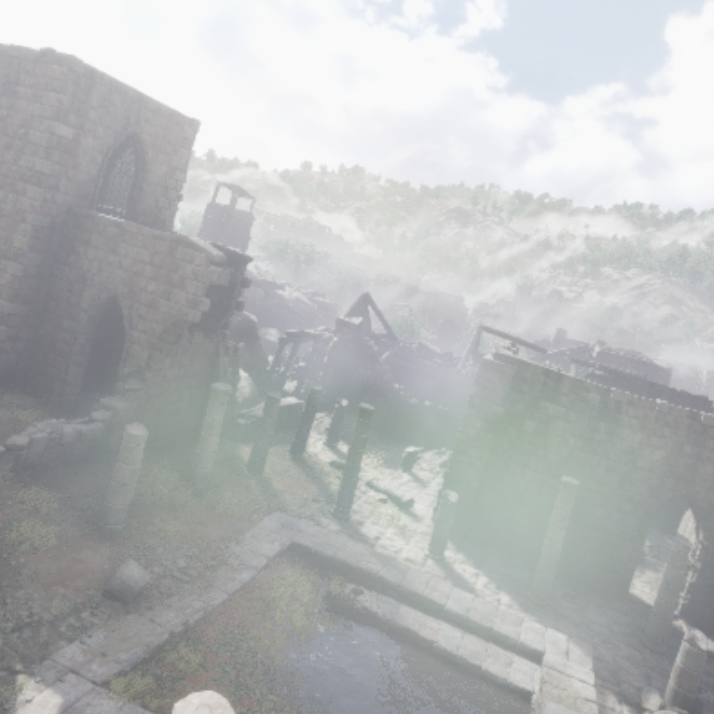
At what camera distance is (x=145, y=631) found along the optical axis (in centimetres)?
1274

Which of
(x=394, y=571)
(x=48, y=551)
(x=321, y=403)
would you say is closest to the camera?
(x=48, y=551)

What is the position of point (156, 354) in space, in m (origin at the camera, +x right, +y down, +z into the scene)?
(-6.02, -0.16, 18.57)

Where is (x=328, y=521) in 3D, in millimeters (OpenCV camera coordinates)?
(-809, 5407, 20187)

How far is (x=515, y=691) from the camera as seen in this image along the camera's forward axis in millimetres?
14346

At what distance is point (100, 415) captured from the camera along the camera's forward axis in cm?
1761

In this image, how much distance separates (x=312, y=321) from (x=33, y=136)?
39275 mm

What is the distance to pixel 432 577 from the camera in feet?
57.4

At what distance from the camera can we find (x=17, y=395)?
63.3 feet

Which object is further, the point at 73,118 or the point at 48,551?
the point at 73,118

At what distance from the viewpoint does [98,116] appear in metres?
19.6

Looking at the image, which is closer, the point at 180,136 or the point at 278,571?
the point at 278,571

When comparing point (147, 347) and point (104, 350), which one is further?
point (104, 350)

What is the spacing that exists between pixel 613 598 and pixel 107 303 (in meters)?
19.4

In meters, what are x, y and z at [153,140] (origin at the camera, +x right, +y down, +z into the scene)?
(-7.50, -8.14, 21.88)

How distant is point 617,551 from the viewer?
65.6 ft

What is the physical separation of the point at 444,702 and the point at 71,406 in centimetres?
1434

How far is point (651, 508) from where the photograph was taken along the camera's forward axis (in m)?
19.5

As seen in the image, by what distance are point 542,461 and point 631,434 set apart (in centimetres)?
323

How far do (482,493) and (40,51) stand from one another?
20.9m

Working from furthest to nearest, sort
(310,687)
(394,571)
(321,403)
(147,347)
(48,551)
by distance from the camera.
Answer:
(321,403) → (147,347) → (394,571) → (48,551) → (310,687)

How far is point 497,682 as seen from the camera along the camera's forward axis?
572 inches

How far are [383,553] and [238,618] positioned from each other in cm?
582
